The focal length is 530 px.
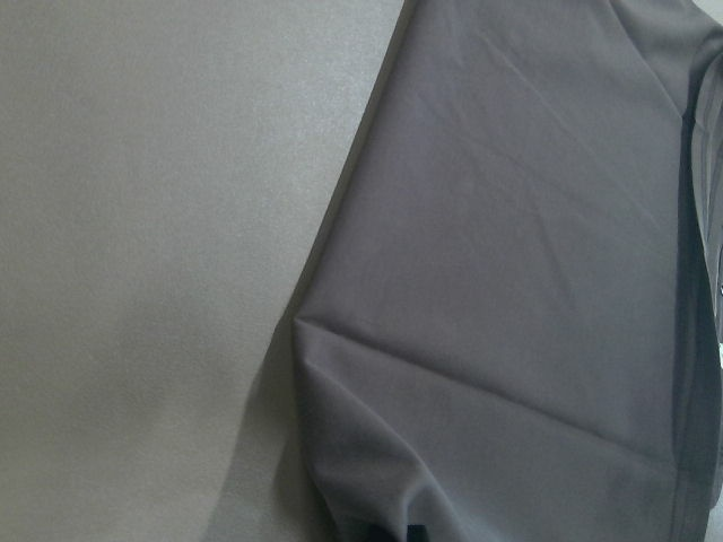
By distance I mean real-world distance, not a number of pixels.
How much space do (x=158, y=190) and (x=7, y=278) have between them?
49 millimetres

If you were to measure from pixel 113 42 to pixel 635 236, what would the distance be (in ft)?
1.05

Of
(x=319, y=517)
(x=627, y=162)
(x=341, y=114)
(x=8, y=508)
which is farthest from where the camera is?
(x=627, y=162)

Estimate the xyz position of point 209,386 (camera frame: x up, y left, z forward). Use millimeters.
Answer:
(-37, 50, 171)

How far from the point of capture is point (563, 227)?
0.30 m

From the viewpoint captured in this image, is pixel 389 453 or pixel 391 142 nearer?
pixel 389 453

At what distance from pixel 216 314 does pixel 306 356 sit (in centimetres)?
3.7

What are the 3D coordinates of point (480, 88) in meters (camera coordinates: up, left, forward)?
(0.094, -0.060, 0.266)

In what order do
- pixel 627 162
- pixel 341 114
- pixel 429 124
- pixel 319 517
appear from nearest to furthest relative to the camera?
pixel 319 517 < pixel 341 114 < pixel 429 124 < pixel 627 162

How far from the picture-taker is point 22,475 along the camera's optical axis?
0.457 ft

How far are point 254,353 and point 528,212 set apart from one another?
171mm

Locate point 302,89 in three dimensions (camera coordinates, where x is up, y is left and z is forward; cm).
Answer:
(7.1, 2.3, 20.3)

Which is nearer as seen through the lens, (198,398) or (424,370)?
(198,398)

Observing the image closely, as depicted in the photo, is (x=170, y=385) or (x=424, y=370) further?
(x=424, y=370)

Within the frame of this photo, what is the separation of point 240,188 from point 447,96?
0.12m

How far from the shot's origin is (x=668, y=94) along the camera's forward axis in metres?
0.40

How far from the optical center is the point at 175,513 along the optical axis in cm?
16.1

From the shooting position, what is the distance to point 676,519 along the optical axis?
0.34 meters

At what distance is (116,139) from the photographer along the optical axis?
0.530 feet

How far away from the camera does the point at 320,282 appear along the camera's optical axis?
19.9cm

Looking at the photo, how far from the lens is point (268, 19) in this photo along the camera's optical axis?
0.646ft

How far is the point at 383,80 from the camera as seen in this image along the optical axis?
0.23 meters
